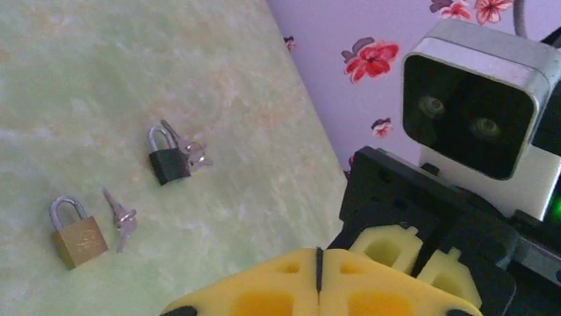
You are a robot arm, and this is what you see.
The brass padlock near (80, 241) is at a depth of 23 centimetres.
